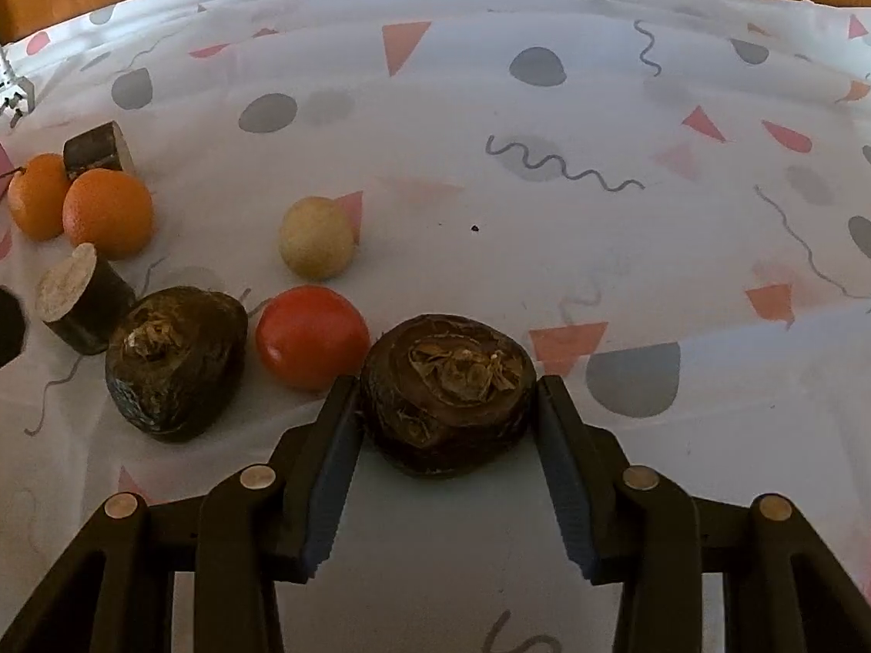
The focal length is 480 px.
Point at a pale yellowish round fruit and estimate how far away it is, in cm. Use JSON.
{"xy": [317, 237], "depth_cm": 14.6}
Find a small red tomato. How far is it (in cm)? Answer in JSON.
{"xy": [313, 336], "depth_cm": 12.0}
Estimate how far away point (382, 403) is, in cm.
10.7
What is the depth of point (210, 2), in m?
0.314
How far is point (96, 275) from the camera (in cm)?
12.7
